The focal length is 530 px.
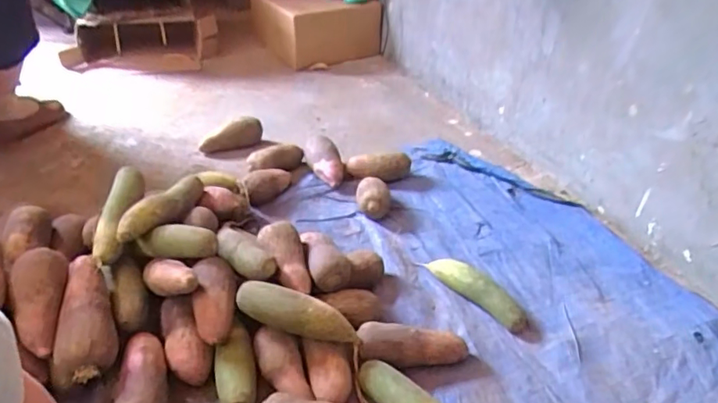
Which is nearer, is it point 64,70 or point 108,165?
point 108,165

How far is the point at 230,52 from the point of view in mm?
1627

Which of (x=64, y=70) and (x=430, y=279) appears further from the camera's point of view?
(x=64, y=70)

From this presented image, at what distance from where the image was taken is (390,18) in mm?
1737

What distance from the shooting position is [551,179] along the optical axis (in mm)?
1249

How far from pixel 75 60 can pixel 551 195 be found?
1260mm

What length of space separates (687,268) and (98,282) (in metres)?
1.03

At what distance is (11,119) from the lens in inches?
45.41

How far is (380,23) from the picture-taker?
5.606ft

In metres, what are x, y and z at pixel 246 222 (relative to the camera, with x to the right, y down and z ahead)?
(-0.222, 0.041, 1.049)

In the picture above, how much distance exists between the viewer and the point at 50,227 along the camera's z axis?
895mm

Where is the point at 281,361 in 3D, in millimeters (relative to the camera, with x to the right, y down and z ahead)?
(-113, 234, 775)

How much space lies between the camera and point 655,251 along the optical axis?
1.06 meters

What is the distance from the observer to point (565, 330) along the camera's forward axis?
903 millimetres

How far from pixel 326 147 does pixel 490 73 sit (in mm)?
490

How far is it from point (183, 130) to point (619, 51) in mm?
1075

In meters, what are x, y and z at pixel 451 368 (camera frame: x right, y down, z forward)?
(0.149, 0.267, 0.854)

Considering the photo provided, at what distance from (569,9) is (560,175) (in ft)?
1.19

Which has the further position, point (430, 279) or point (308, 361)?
point (430, 279)

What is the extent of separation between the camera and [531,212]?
3.870 ft

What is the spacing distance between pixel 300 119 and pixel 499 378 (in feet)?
2.83

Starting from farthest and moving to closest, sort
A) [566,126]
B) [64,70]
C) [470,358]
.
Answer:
1. [64,70]
2. [566,126]
3. [470,358]

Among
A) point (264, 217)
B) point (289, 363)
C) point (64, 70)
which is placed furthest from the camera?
point (64, 70)
